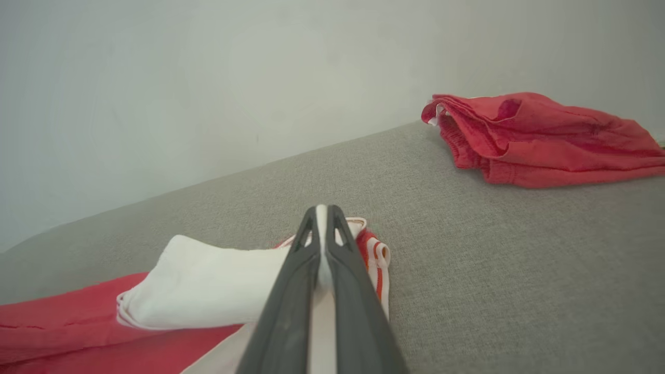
the surface at column 433, row 52 range from camera:
48.4 cm
the surface at column 397, row 89 range from camera:
51.7 cm
the surface at column 402, row 305 range from camera:
15.5 cm
the surface at column 263, row 14 range from camera:
44.7 cm
